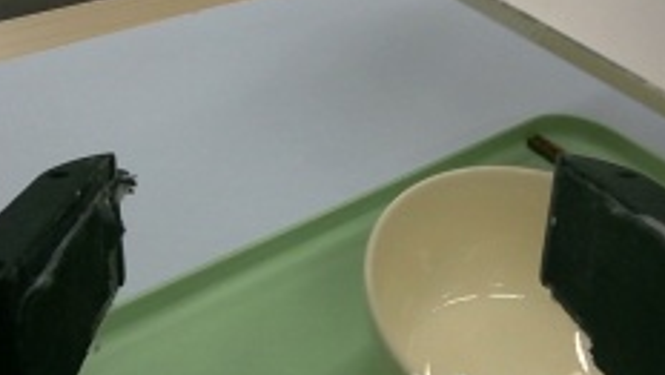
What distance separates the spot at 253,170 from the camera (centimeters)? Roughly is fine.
33 centimeters
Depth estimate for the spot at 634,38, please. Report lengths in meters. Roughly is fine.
0.28 meters
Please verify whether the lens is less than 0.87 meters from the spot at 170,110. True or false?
true
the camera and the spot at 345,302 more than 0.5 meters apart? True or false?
false
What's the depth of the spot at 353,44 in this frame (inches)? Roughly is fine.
17 inches
